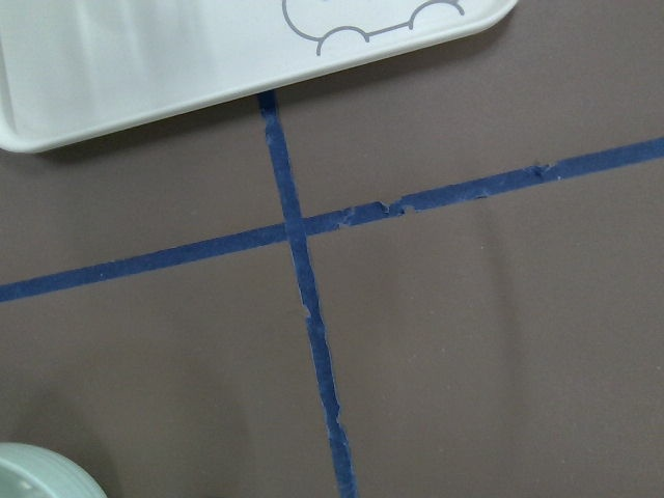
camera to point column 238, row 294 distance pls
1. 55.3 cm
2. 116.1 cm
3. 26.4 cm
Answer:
3.
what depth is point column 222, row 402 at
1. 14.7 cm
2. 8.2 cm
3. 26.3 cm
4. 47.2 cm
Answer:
3.
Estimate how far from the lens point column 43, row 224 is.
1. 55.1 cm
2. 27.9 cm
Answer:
2.
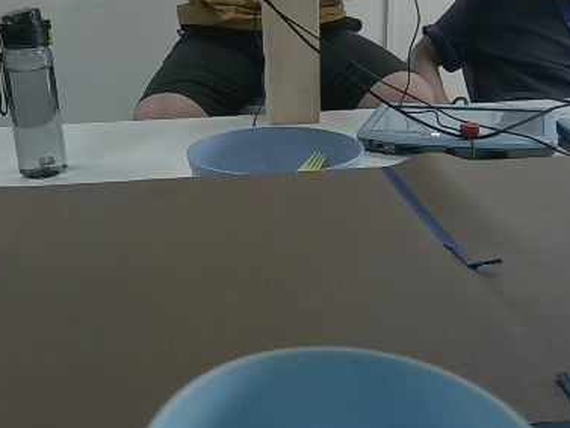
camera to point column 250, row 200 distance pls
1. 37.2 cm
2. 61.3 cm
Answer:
2.
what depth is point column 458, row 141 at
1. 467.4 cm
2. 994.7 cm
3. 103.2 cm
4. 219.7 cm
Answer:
3.
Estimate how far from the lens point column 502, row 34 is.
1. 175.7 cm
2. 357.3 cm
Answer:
1.
